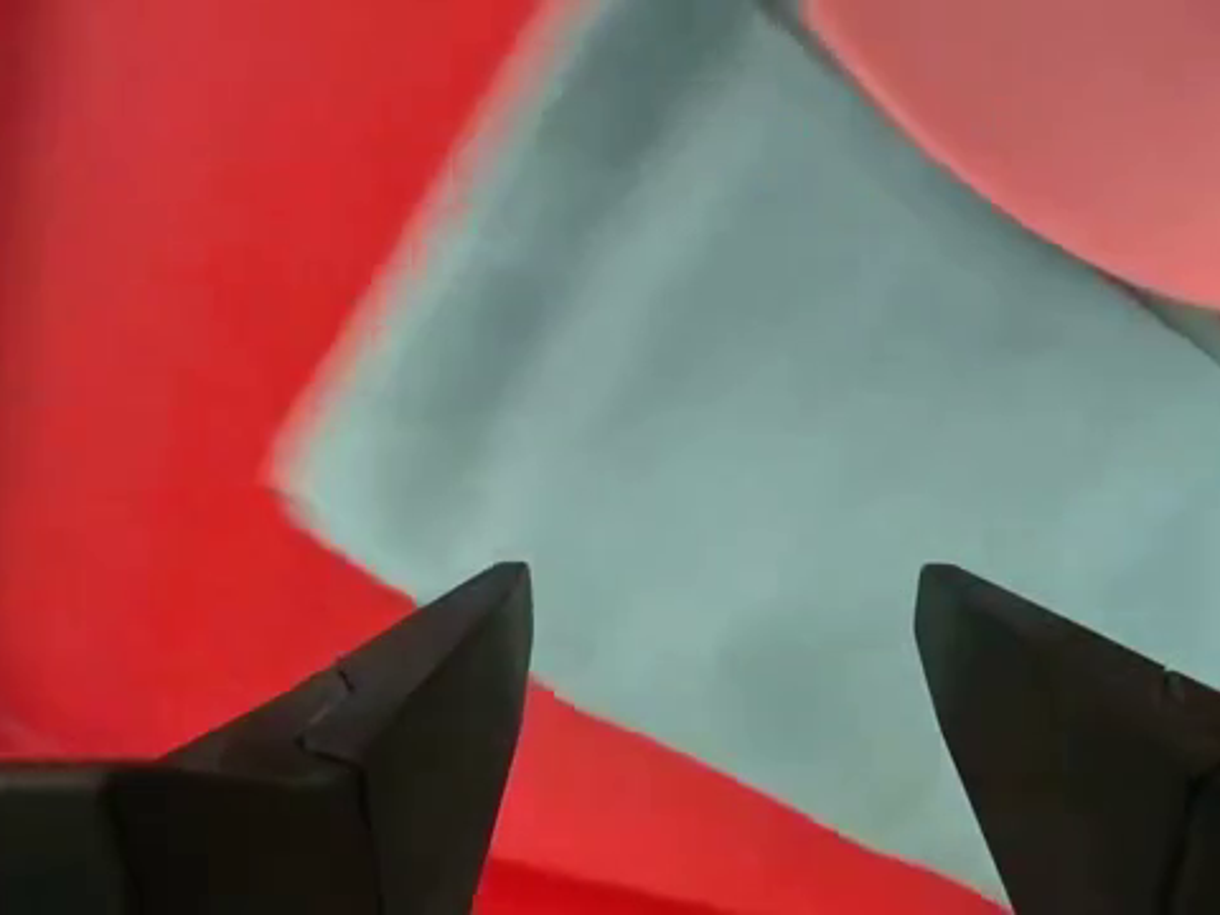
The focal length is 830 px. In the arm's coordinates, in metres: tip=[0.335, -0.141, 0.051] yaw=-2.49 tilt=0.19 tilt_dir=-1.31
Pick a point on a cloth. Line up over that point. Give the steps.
Cloth: pixel (743, 382)
Spot straight below the gripper: (704, 536)
Offset right in the picture ≈ 0.006 m
Offset up in the picture ≈ 0.028 m
Picture right, in the arm's axes = (cos(yaw), sin(yaw)) = (cos(-2.49), sin(-2.49)) = (-0.795, -0.606)
Picture up, in the arm's axes = (-sin(yaw), cos(yaw)) = (0.606, -0.795)
Move = offset right × picture right + offset up × picture up = 0.006 × (-0.795, -0.606) + 0.028 × (0.606, -0.795) = (0.012, -0.026) m
New position = tip + move = (0.335, -0.141) + (0.012, -0.026) = (0.347, -0.167) m
Distance to move = √(0.012² + (-0.026)²) = 0.029 m
Lined up before the move (within 0.02 m)? 0.029 ≥ 0.02, so no
